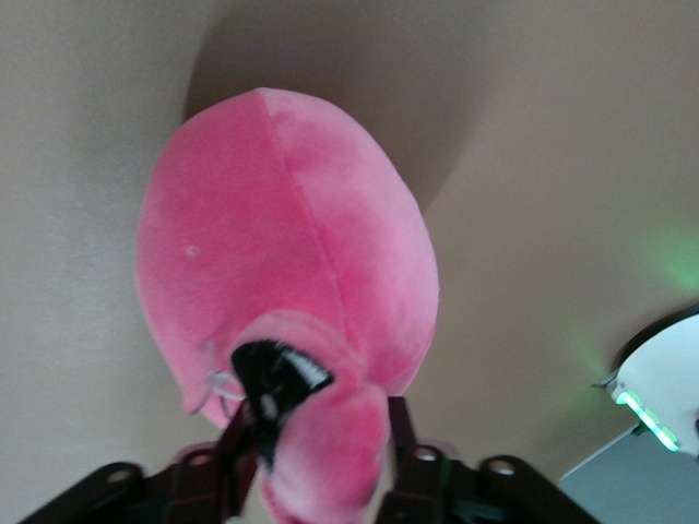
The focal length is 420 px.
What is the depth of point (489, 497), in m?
0.103
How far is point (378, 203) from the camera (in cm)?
17.1
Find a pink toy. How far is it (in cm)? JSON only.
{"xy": [287, 270], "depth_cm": 15.2}
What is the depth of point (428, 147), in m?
0.265
